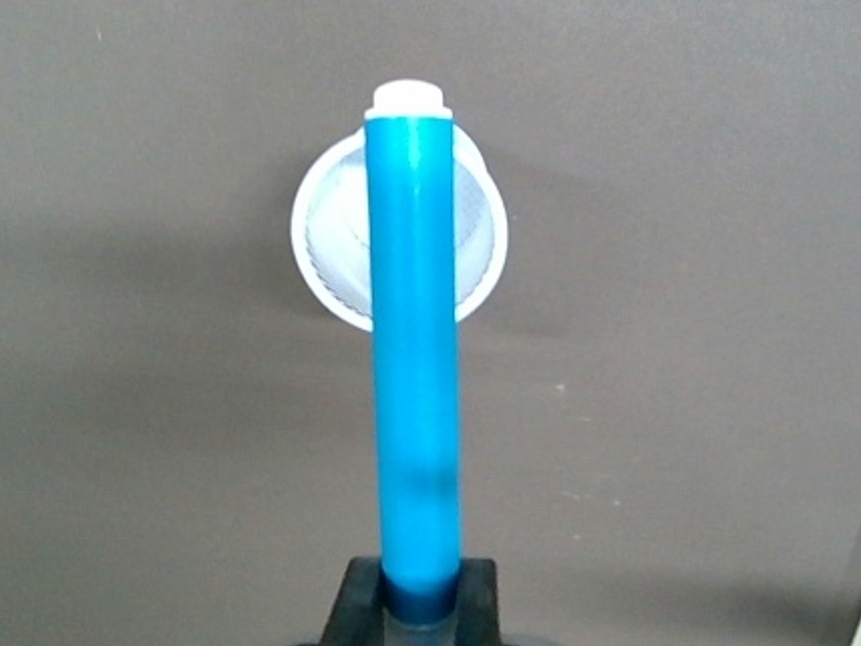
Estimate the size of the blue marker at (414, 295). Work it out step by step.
True span ≈ 9.9 cm
Endpoints: (406, 81), (427, 624)
Apparent span = √((427 - 406)² + (624 - 81)²) = 543 px
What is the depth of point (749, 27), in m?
0.39
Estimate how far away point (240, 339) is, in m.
0.45
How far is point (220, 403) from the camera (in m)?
0.46
